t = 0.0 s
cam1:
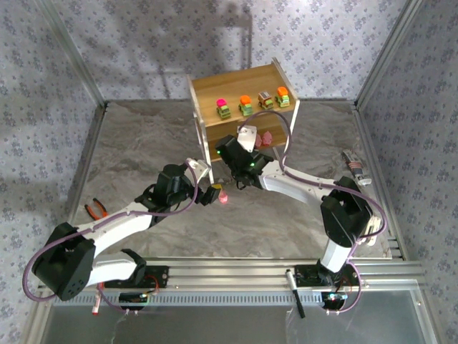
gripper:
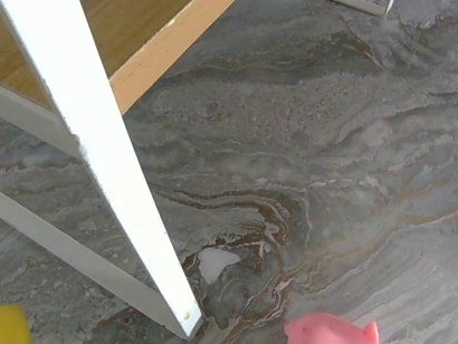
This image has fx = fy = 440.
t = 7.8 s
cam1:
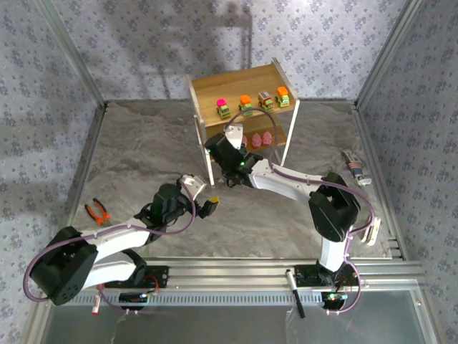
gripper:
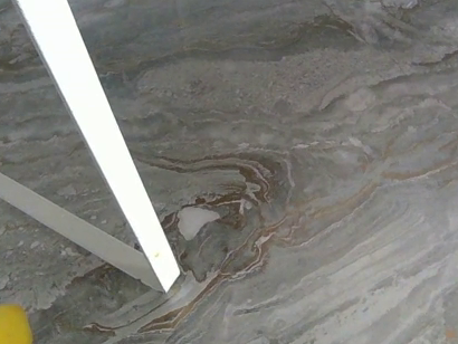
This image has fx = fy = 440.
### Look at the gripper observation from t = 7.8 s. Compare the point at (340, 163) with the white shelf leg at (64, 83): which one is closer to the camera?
the white shelf leg at (64, 83)

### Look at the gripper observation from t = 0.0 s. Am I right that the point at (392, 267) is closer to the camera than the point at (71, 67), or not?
no

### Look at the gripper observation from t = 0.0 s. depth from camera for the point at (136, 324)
21.8 centimetres

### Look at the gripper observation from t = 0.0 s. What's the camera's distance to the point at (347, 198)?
25.4 centimetres

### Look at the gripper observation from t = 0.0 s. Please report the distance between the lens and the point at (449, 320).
21.4 centimetres

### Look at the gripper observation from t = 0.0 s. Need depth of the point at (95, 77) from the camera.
7.6 centimetres

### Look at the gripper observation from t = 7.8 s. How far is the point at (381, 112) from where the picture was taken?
27.0 centimetres

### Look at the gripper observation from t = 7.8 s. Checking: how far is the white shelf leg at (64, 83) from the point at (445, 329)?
17.9 centimetres

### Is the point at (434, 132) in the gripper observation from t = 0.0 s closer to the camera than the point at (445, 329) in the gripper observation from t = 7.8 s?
no

